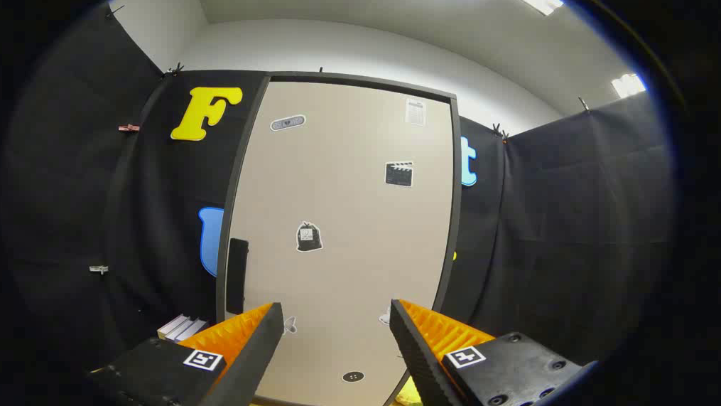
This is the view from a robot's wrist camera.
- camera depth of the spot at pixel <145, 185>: 59.6 centimetres
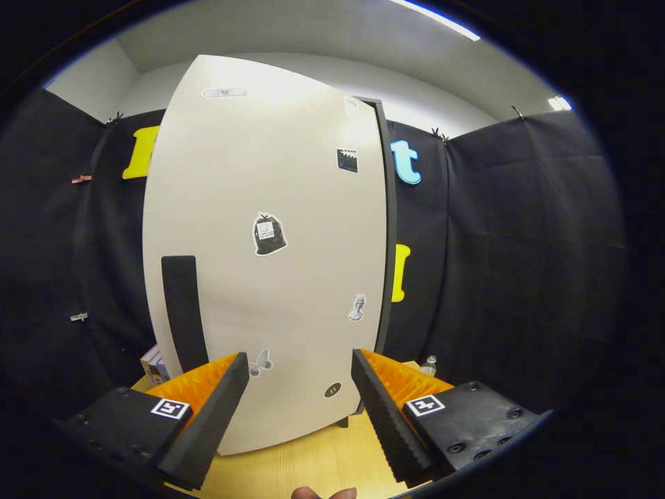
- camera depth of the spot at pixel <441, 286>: 100.7 centimetres
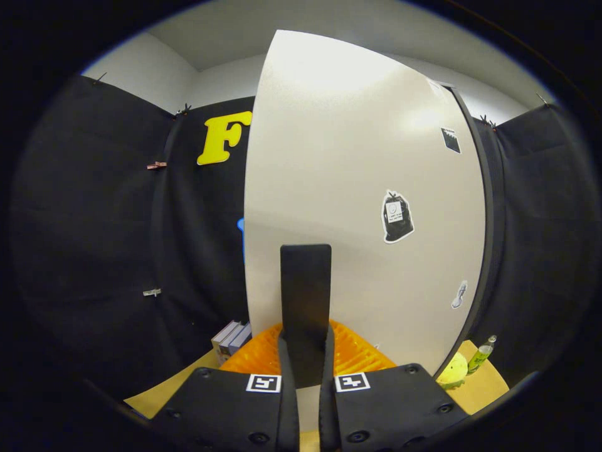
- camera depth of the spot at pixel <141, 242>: 66.2 centimetres
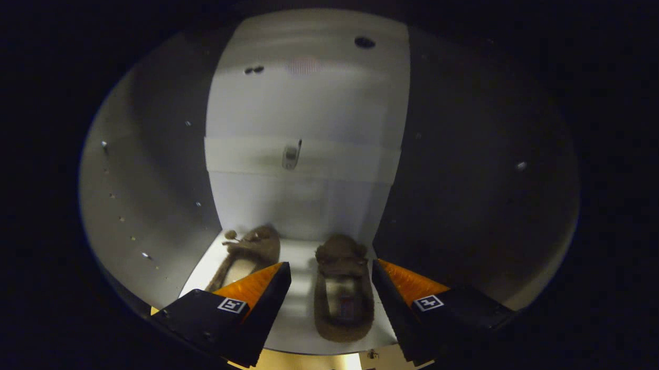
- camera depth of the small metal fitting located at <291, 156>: 26.8 centimetres
